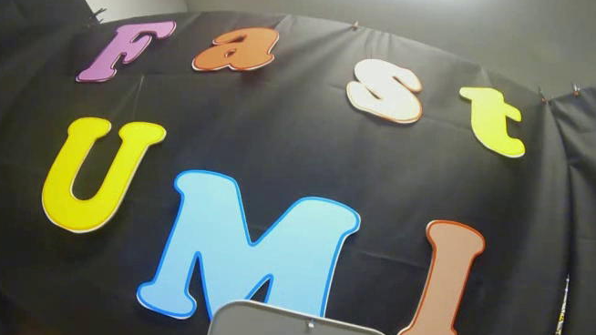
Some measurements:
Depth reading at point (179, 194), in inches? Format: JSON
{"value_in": 20}
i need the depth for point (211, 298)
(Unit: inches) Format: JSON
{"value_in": 17}
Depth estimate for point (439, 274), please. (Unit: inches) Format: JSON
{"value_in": 18}
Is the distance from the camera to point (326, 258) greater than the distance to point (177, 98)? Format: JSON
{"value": false}
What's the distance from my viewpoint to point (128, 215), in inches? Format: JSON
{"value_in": 20}
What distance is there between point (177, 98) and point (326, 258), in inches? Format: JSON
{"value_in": 21}
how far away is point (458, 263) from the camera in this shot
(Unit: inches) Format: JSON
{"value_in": 19}
